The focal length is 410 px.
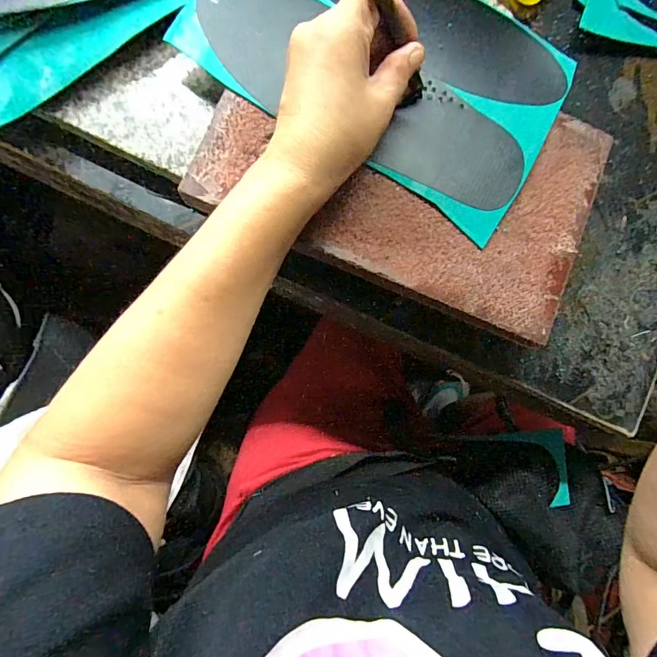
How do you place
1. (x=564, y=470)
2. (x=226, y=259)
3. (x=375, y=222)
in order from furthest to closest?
1. (x=564, y=470)
2. (x=375, y=222)
3. (x=226, y=259)

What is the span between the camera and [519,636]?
7.65 inches

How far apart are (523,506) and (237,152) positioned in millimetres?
414

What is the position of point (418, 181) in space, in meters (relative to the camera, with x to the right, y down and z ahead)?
(0.066, -0.106, 0.295)

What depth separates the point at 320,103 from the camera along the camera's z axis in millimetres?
232

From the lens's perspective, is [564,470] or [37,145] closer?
[37,145]

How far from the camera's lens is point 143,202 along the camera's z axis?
328 mm

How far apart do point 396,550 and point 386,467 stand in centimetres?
11.7

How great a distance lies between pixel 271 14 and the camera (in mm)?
305

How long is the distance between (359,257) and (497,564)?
0.796ft

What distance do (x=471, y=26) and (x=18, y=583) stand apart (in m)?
0.44

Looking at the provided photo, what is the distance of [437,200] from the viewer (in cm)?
29.3

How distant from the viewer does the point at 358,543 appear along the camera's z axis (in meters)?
0.25

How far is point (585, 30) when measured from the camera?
1.191 feet

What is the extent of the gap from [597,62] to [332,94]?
0.30 m

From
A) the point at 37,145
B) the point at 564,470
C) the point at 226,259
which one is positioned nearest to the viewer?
the point at 226,259

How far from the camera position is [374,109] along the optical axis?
0.24m

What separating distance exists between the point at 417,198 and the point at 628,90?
258 mm

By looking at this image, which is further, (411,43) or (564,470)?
(564,470)

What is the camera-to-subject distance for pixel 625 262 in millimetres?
339

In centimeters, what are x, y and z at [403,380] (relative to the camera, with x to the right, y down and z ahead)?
(8.6, 5.9, 45.5)

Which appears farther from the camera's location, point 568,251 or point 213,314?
point 568,251

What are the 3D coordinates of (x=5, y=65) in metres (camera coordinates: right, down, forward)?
(-0.215, -0.176, 0.301)
